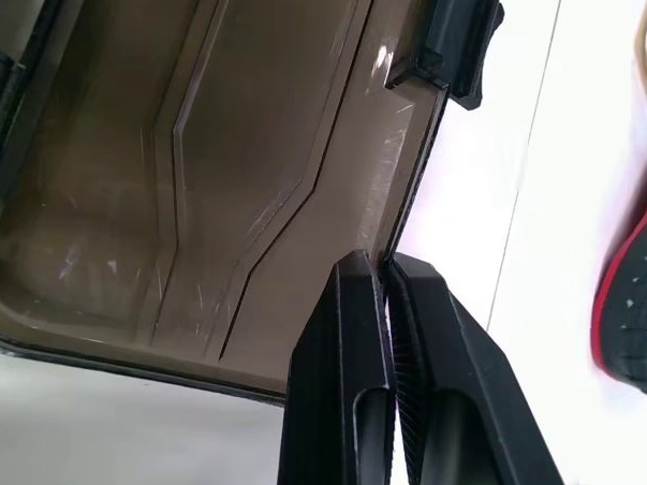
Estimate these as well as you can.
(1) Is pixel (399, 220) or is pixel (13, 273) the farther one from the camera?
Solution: Pixel (399, 220)
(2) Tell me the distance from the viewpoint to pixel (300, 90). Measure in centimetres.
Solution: Approximately 10.6 centimeters
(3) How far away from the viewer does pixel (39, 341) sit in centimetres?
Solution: Approximately 8.5 centimeters
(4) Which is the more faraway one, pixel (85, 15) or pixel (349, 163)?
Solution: Pixel (349, 163)
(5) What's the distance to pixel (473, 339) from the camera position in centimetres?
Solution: Approximately 6.7 centimeters
